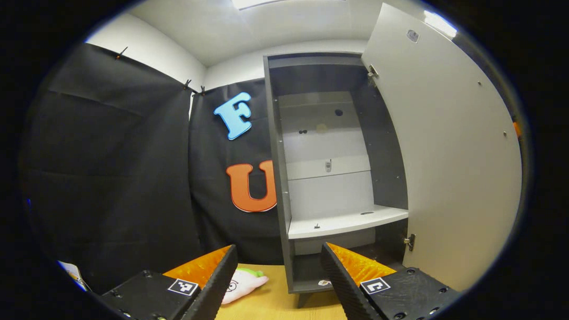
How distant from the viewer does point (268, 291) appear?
438 millimetres

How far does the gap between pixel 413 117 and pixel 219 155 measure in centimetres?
88.3

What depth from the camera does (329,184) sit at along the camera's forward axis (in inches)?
24.75

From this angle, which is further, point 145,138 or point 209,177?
point 209,177

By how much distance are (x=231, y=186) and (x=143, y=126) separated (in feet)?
1.934

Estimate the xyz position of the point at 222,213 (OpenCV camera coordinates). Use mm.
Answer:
(-322, 309, 791)

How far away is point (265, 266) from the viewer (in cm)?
67.9

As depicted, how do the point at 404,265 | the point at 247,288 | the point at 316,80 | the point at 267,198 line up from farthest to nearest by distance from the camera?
the point at 267,198
the point at 316,80
the point at 247,288
the point at 404,265

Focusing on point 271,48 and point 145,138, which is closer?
point 145,138

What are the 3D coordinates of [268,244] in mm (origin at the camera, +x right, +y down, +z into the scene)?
(-75, 466, 721)

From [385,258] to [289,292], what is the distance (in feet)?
1.084

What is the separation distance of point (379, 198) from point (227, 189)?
2.337 ft

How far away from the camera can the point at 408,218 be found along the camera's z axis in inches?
12.98

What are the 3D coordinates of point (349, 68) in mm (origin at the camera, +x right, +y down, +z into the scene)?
(226, -369, 474)

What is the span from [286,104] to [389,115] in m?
0.440

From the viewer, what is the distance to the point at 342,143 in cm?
64.6

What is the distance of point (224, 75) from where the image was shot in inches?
58.60

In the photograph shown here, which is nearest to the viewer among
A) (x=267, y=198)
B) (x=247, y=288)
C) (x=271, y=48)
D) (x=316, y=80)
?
(x=247, y=288)

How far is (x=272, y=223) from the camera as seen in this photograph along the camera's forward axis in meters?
0.740

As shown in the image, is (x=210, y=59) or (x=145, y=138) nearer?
(x=145, y=138)

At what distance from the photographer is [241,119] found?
93.5 centimetres

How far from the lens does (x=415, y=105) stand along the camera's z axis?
27.3 centimetres

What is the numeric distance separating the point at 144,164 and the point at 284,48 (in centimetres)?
172.2
